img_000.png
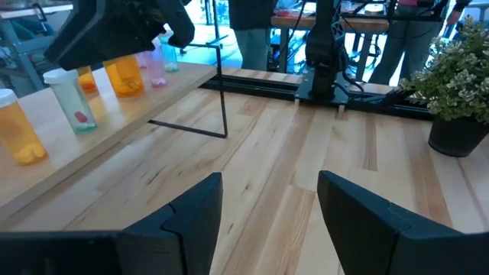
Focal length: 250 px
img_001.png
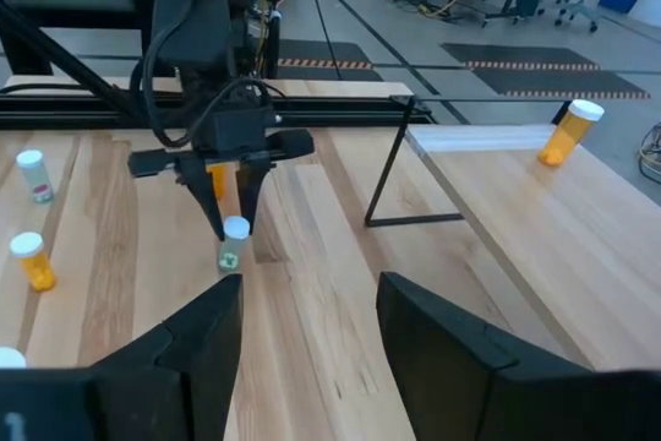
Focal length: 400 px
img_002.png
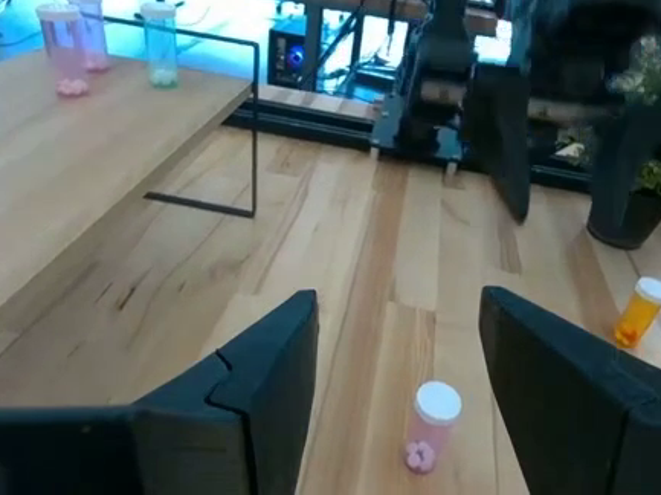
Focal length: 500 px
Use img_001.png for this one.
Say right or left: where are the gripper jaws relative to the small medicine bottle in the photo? right
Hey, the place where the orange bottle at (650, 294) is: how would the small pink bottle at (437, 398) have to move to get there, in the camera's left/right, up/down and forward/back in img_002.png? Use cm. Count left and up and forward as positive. -19.8, +4.4, +11.8
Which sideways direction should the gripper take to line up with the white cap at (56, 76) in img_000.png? left
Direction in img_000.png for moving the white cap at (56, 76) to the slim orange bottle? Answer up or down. down
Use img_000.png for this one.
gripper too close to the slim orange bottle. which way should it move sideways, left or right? right
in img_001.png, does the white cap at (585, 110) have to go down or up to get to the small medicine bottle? down
